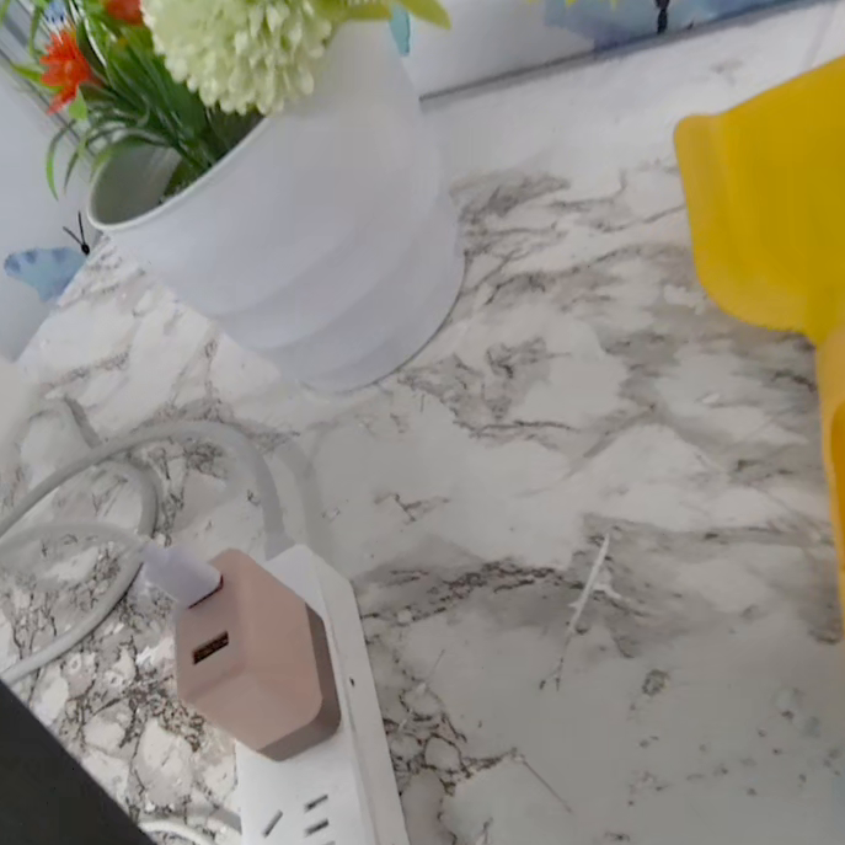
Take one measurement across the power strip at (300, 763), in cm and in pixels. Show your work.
Real size ≈ 4.5 cm
Opposite edges: (237, 777), (386, 745)
Size in the image = √((386 − 237)² + (777 − 745)²) = 152 px
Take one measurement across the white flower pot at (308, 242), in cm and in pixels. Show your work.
Real size ≈ 10.7 cm
Opposite edges: (185, 302), (438, 159)
Size in the image = √((438 − 185)² + (302 − 159)²) = 291 px
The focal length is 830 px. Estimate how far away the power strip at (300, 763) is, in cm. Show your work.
Distance from the camera = focal length × real size ÷ size in the image = 830 × 4.5 ÷ 152 = 24.6 cm
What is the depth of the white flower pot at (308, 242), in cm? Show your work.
Distance from the camera = focal length × real size ÷ size in the image = 830 × 10.7 ÷ 291 = 30.5 cm
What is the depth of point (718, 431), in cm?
24.2
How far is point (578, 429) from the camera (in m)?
0.27
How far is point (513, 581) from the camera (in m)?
0.26
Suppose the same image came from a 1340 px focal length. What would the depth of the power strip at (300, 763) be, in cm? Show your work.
Distance from the camera = focal length × real size ÷ size in the image = 1340 × 4.5 ÷ 152 = 39.7 cm
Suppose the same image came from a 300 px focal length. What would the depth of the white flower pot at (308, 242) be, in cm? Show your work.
Distance from the camera = focal length × real size ÷ size in the image = 300 × 10.7 ÷ 291 = 11.0 cm
